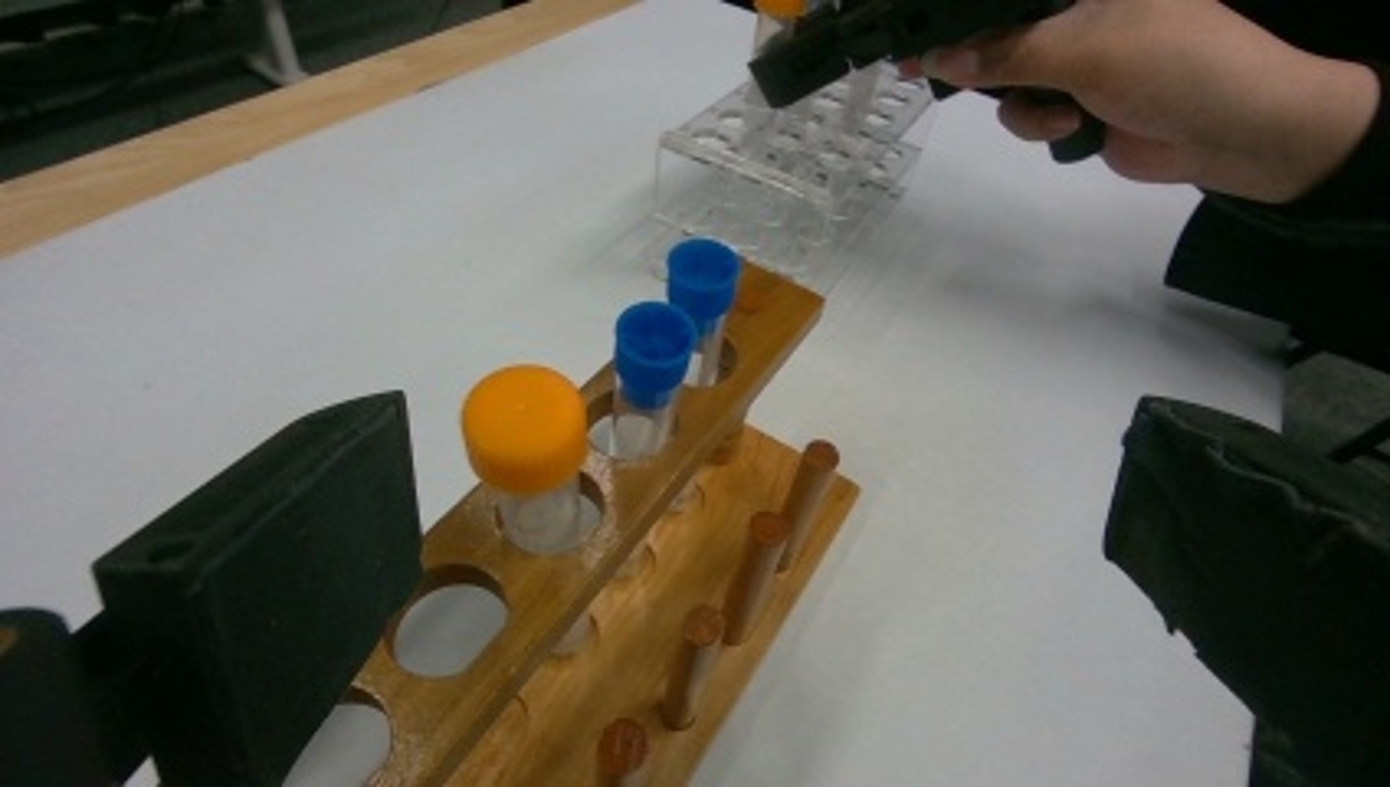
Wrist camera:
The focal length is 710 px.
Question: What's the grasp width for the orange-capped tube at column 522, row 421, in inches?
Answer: 0.7in

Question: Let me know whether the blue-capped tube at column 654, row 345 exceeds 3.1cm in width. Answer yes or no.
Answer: no

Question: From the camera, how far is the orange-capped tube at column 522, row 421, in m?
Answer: 0.118m

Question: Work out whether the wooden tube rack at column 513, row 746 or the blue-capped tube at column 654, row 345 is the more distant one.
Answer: the wooden tube rack

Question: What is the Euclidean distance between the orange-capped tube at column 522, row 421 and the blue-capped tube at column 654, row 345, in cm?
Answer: 3.5cm

